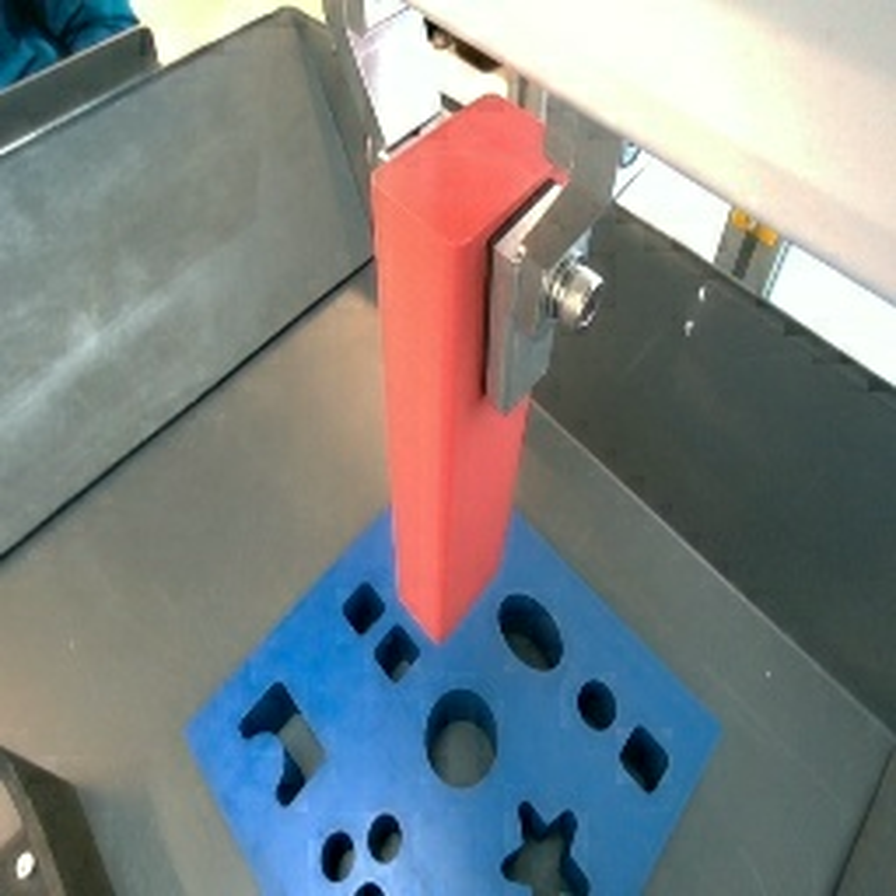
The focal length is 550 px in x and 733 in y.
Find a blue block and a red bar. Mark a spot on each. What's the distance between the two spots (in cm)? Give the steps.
Blue block: at (358, 754), depth ≈ 31.7 cm
Red bar: at (439, 204), depth ≈ 11.3 cm
Offset across the image ≈ 17.8 cm
Depth offset = 31.7 - 11.3 = 20.4 cm
Straight-line distance = √(offset across the image² + depth offset²) = √(17.8² + 20.4²) = 27.1 cm
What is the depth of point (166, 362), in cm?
49.2
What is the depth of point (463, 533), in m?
0.180
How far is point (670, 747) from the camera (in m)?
0.311
